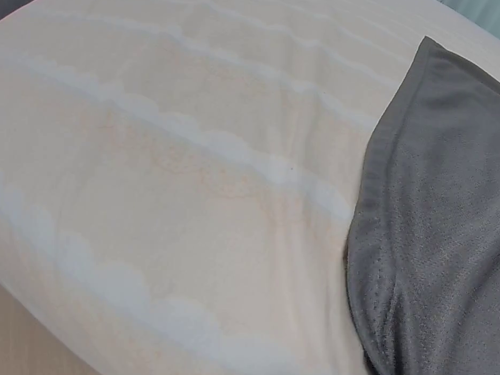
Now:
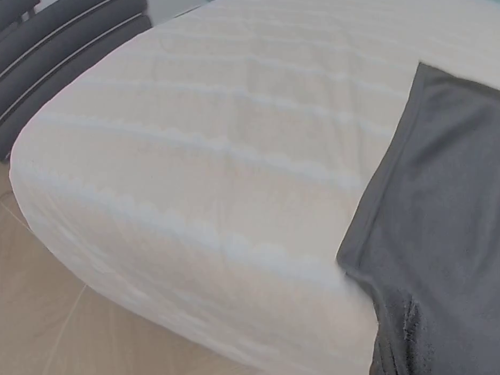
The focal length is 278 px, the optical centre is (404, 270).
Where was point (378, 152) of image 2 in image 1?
[339, 138]
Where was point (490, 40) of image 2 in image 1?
[484, 57]
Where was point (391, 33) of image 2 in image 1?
[381, 20]
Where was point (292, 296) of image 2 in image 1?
[152, 367]
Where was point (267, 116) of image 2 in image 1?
[192, 65]
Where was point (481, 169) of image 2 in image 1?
[480, 190]
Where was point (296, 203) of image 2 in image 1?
[184, 195]
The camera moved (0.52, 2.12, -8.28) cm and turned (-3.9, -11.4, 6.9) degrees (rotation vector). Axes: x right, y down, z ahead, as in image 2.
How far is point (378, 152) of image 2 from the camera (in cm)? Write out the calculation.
In image 1: (339, 138)
Lens distortion: too large to triangulate
Depth by eye ≈ 22.8 cm
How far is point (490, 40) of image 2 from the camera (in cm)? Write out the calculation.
In image 1: (484, 57)
Lens distortion: too large to triangulate
Depth by eye ≈ 47.1 cm
